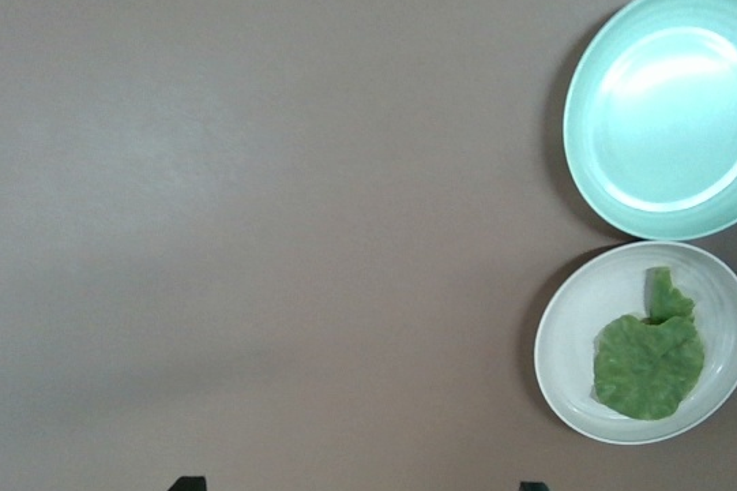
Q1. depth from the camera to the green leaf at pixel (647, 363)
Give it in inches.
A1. That's 19.5 inches.

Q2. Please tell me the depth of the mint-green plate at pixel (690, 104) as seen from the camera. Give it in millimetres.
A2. That's 434 millimetres.

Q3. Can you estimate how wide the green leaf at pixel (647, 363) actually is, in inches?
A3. 3.9 inches, roughly.

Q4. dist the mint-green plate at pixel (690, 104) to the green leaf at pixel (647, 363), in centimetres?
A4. 22.9 centimetres or so.

